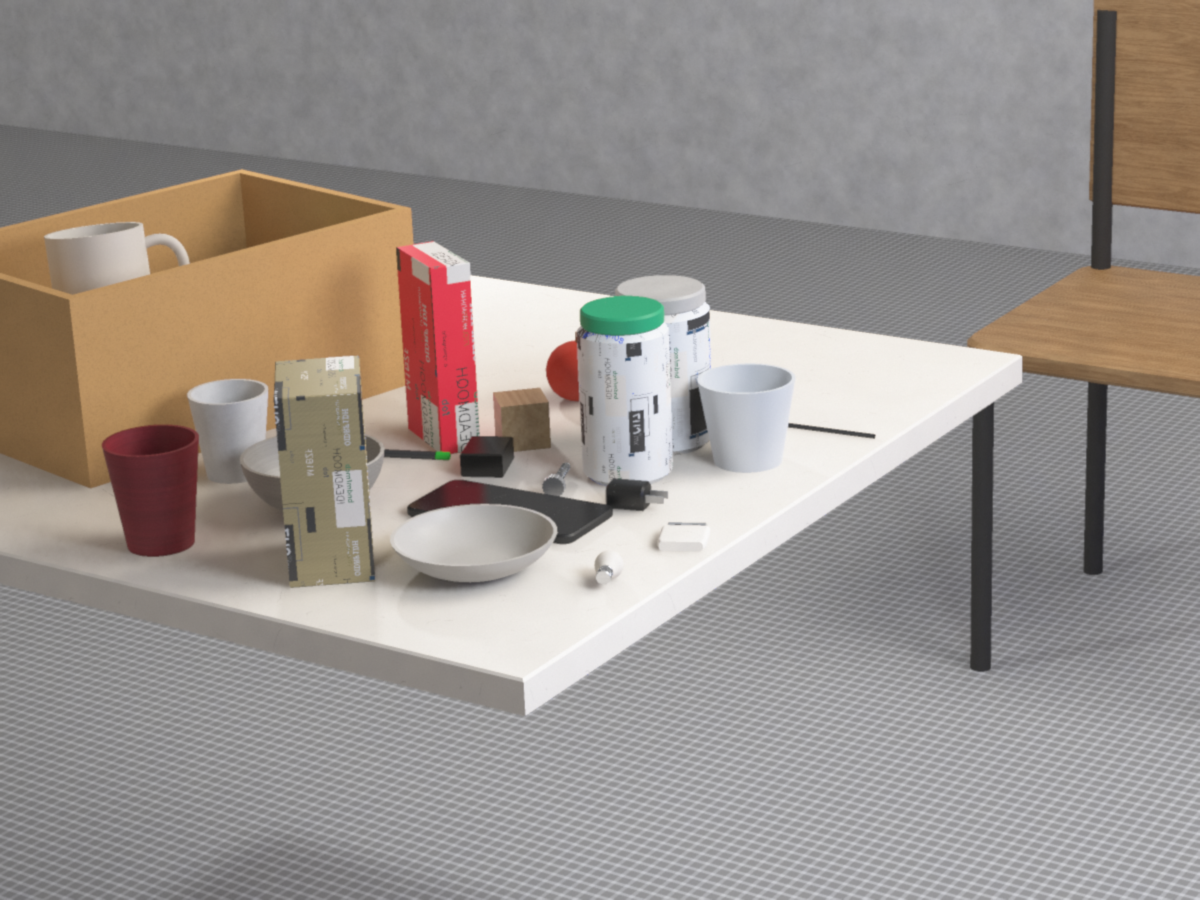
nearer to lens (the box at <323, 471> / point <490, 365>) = The box at <323, 471>
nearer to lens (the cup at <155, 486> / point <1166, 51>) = The cup at <155, 486>
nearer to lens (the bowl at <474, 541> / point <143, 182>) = The bowl at <474, 541>
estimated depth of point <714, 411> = 2.19 metres
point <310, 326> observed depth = 2.37 metres
